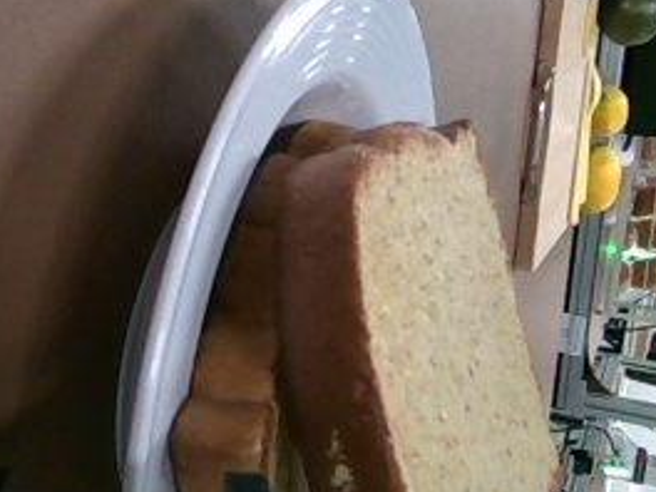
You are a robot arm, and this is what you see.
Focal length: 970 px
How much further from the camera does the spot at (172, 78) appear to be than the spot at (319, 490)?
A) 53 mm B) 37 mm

B) 37 mm

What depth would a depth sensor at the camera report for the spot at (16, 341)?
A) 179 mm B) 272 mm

A) 179 mm

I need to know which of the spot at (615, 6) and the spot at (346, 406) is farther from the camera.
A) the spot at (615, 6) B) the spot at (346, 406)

A) the spot at (615, 6)

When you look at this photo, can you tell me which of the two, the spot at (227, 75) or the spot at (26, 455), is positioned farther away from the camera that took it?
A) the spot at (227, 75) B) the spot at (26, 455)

A) the spot at (227, 75)

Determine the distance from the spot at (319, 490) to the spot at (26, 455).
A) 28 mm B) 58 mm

B) 58 mm

